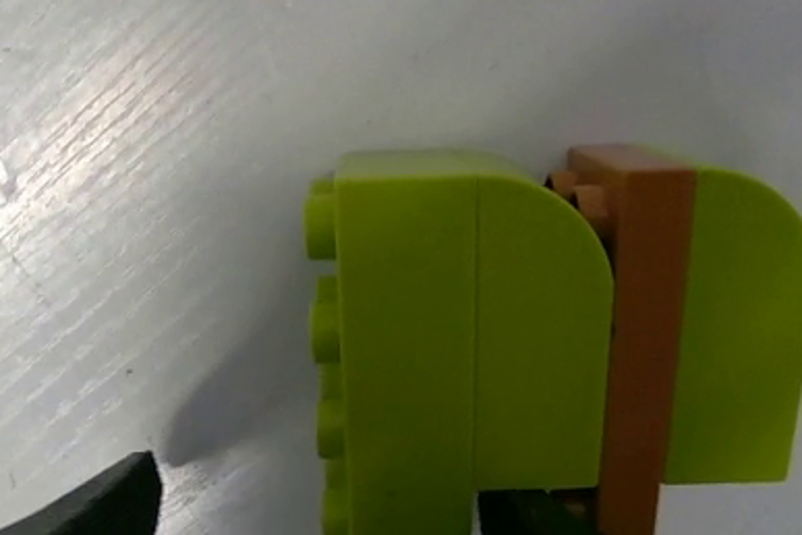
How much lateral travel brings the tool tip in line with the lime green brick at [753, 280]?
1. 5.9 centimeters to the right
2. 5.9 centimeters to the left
1. 5.9 centimeters to the right
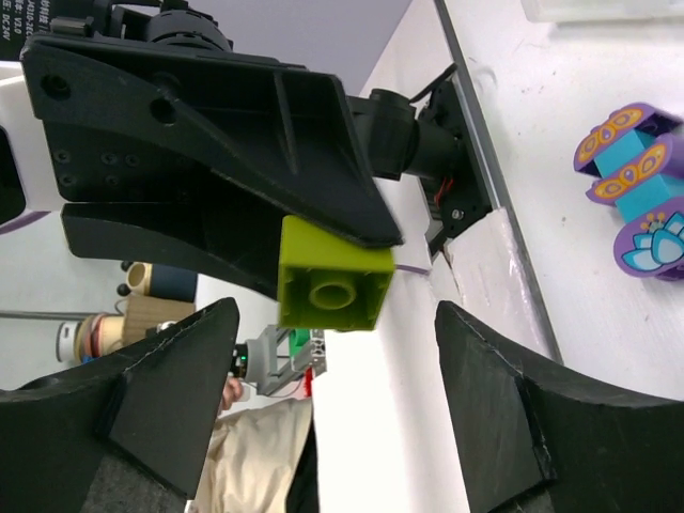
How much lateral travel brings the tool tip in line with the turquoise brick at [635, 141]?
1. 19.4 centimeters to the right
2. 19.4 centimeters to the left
1. 19.4 centimeters to the right
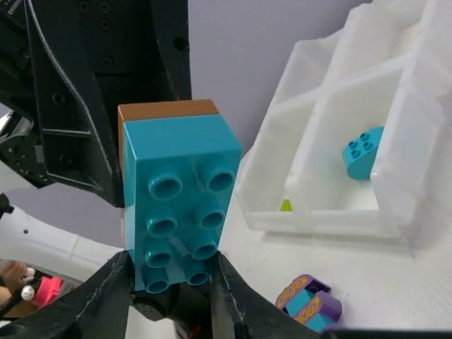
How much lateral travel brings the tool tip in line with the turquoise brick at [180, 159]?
0.4 centimeters to the right.
